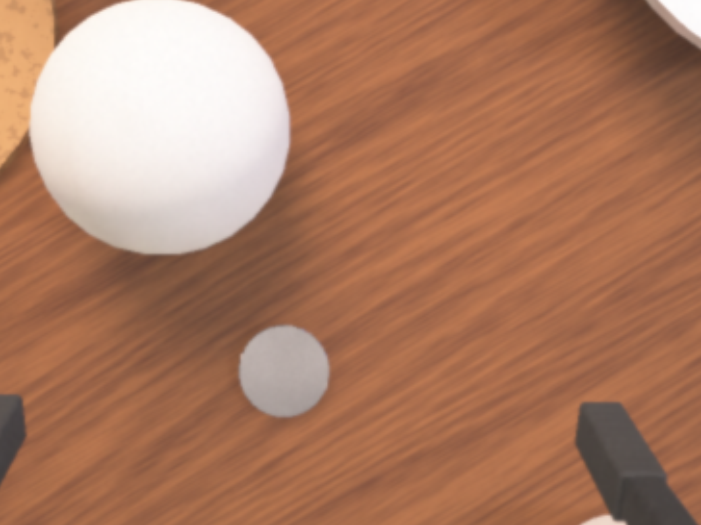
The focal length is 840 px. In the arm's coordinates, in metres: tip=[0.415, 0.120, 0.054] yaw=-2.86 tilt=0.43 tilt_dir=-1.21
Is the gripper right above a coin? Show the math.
Coin: at (284, 372)
Going straight down, the gripper lands at: (311, 373)
Error right in the image: about -0.006 m
Error up in the image: about 0.000 m
Image right, in the arm's axes = (cos(yaw), sin(yaw)) = (cos(-2.86), sin(-2.86)) = (-0.961, -0.278)
Image up, in the arm's axes = (-sin(yaw), cos(yaw)) = (0.278, -0.961)
Move = error right * image right + error up * image up = -0.006 * (-0.961, -0.278) + 0.000 * (0.278, -0.961) = (0.006, 0.002) m
Target = tip + move = (0.415, 0.120) + (0.006, 0.002) = (0.421, 0.122) m
Distance to move = sqrt(0.006^2 + 0.002^2) = 0.006 m
Lined up (within 0.02 m)? 0.006 < 0.02, so yes
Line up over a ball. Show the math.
Ball: at (160, 125)
Going straight down, the gripper lands at: (311, 373)
Error right in the image: about -0.028 m
Error up in the image: about 0.052 m
Image right, in the arm's axes = (cos(yaw), sin(yaw)) = (cos(-2.86), sin(-2.86)) = (-0.961, -0.278)
Image up, in the arm's axes = (-sin(yaw), cos(yaw)) = (0.278, -0.961)
Move = error right * image right + error up * image up = -0.028 * (-0.961, -0.278) + 0.052 * (0.278, -0.961) = (0.041, -0.042) m
Target = tip + move = (0.415, 0.120) + (0.041, -0.042) = (0.456, 0.078) m
Distance to move = sqrt(0.041^2 + (-0.042)^2) = 0.059 m
Lined up before moving (within 0.02 m)? 0.059 >= 0.02, so no
